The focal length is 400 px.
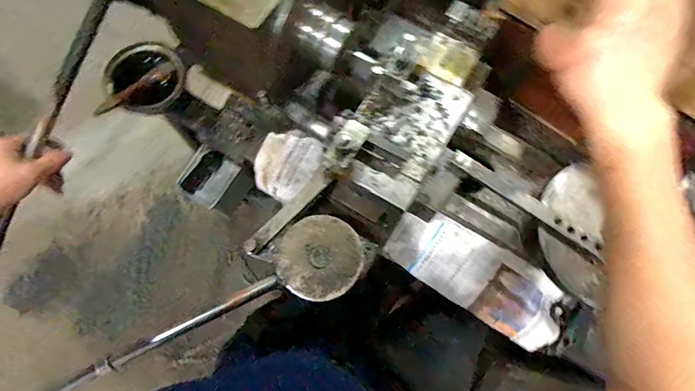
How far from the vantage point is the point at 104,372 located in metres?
0.465

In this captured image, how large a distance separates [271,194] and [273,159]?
0.243ft

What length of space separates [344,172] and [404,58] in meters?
0.152

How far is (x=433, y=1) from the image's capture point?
0.755 m

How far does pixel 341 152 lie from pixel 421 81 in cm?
15.0

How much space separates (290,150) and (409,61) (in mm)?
267

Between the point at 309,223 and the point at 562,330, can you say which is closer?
the point at 309,223

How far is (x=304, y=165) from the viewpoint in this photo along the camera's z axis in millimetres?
676

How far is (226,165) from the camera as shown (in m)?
0.753

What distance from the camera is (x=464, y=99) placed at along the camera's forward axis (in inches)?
19.95

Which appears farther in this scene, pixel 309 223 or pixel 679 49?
pixel 309 223

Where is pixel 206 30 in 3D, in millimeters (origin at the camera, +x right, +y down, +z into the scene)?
(-241, -281, 689)

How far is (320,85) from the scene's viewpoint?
2.069 feet

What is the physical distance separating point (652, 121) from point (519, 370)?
0.941m

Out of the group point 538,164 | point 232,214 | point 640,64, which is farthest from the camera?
point 232,214

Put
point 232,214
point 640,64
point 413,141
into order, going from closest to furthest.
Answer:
1. point 640,64
2. point 413,141
3. point 232,214

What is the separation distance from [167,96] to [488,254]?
599mm

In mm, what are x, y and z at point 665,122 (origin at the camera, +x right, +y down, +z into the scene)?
(223, -51, 282)

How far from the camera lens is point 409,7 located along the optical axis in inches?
29.50

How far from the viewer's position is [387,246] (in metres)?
0.655

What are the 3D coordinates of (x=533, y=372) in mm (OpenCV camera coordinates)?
(473, 450, 1024)

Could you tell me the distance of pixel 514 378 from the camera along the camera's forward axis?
41.18 inches
